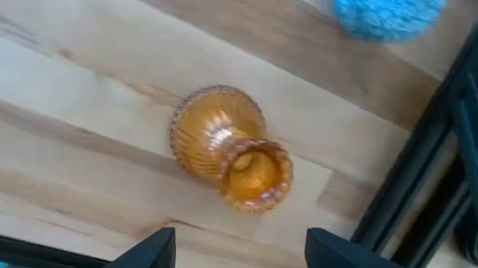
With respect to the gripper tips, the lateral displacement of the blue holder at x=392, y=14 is 94 millimeters right.
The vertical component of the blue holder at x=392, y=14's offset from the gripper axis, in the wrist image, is 80 millimeters up.
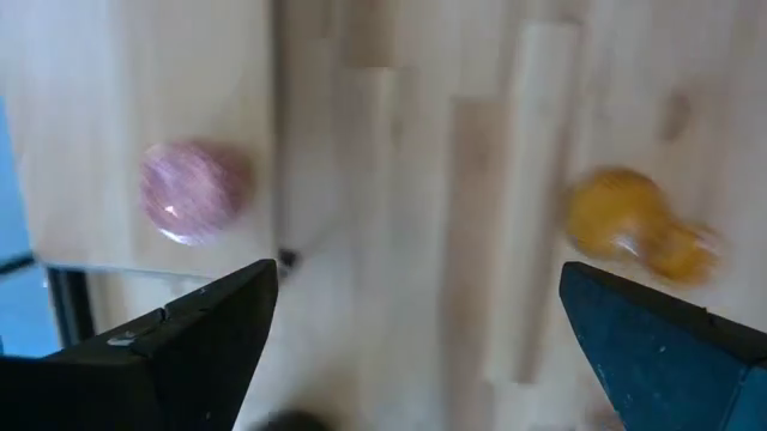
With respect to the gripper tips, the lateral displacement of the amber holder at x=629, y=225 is 139 millimeters right.
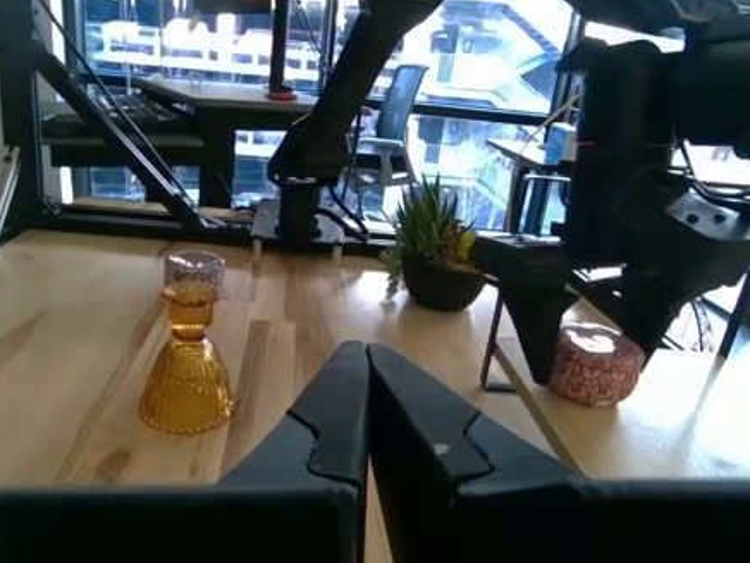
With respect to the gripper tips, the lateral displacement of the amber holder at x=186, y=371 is 102 millimeters left.
